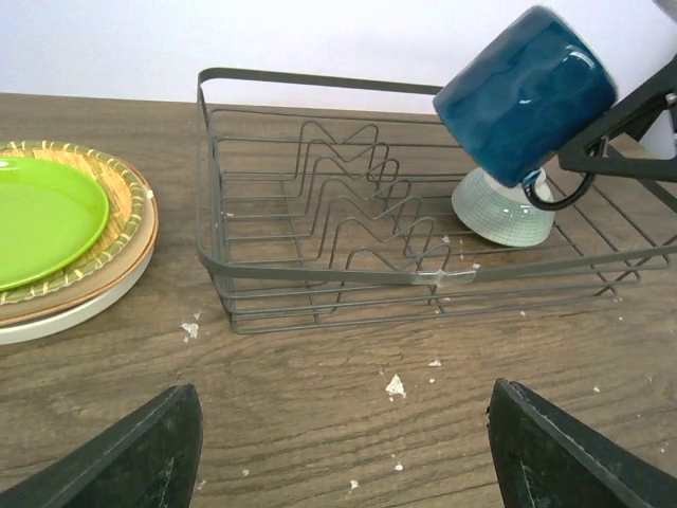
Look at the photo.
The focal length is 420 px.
Operator: Out of the green plate seen at (53, 205) and the dark blue mug, which is farther from where the gripper's fingertips are?
a) the green plate
b) the dark blue mug
Robot: a) the green plate
Operator: In image coordinates, must the dish rack seen at (365, 251) move up or down to reach the dark blue mug?
a) up
b) down
Robot: a) up
Operator: Going by the photo, to move the dish rack seen at (365, 251) to where the green plate seen at (53, 205) is, would you go right or left?
a) left
b) right
Robot: a) left
Operator: The dark blue mug is staying where it is; to get the dish rack seen at (365, 251) there, must it go farther from the camera or closer to it?
a) closer
b) farther
Robot: a) closer
